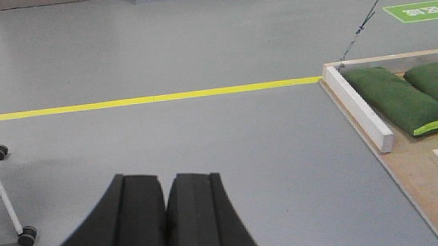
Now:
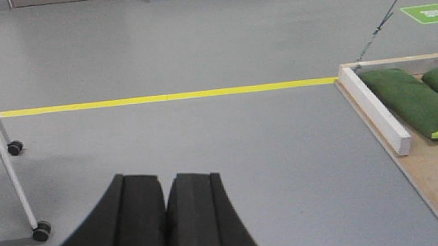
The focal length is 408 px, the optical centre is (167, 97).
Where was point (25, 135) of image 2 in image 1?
[10, 140]
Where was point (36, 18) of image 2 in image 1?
[22, 21]
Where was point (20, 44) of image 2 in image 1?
[5, 48]
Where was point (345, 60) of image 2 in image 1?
[329, 59]
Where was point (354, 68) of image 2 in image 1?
[338, 67]
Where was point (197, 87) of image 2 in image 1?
[183, 88]
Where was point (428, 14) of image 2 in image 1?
[410, 13]
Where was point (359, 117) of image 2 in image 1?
[344, 116]
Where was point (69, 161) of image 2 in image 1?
[55, 164]
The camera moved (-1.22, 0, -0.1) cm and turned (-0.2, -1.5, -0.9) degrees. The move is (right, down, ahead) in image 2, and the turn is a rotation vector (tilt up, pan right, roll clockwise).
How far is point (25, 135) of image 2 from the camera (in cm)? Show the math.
Match in image 1: (10, 140)
Lens distortion: small
Corrected for the turn = (10, 140) rotated by (0.2, 1.5, 0.9) degrees = (22, 136)
Parallax in x = 22 − 25 = -3 px, too small to triangulate
Depth by eye ≈ 185.2 cm
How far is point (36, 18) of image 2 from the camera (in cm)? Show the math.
Match in image 1: (22, 21)
Lens distortion: small
Corrected for the turn = (22, 21) rotated by (0.2, 1.5, 0.9) degrees = (35, 18)
Parallax in x = 35 − 36 = -1 px, too small to triangulate
Depth by eye ≈ 328.1 cm
